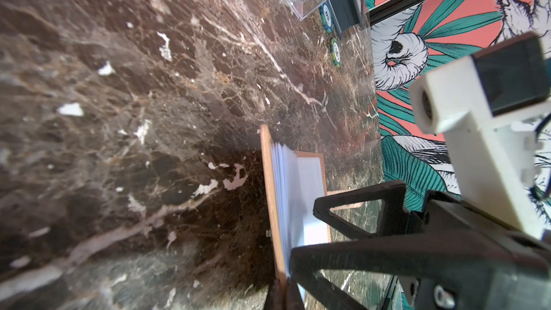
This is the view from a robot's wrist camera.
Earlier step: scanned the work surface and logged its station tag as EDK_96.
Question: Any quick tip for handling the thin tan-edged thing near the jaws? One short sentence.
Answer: Grip it gently across its thin side and keep it level so the white part doesn't bend or slip out.

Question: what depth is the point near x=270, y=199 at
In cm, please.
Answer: 9.9 centimetres.

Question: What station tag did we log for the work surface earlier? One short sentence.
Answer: The station tag logged earlier was EDK_96.

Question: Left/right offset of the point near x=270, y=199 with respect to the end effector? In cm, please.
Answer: Left: 0.5 centimetres.

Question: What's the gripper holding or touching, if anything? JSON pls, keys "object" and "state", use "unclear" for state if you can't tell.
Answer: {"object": "thin tan-edged item with white sheets or panel inside", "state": "unclear"}

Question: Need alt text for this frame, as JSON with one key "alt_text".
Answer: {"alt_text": "Wrist camera view of a dark gripper over a brown marbled surface, with a colorful leaf-and-bird patterned backdrop on the right"}

